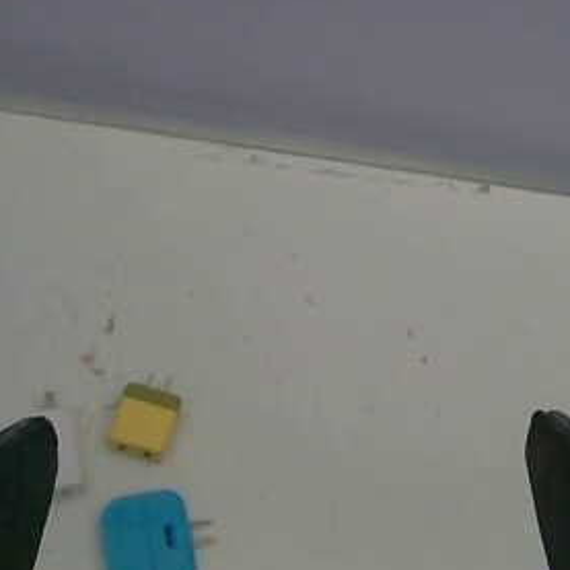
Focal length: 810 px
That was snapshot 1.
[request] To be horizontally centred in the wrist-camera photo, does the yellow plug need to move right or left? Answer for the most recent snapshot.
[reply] right
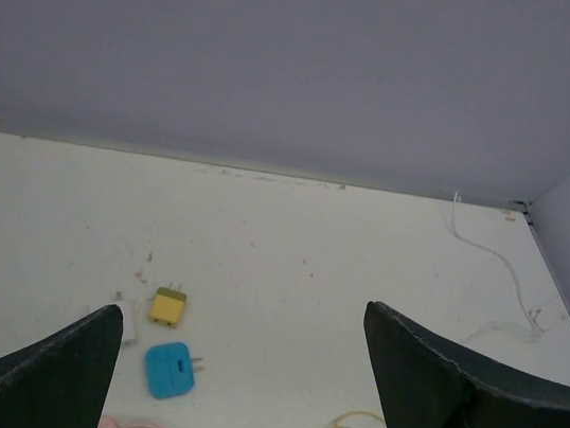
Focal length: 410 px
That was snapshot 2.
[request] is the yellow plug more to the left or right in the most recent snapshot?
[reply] left
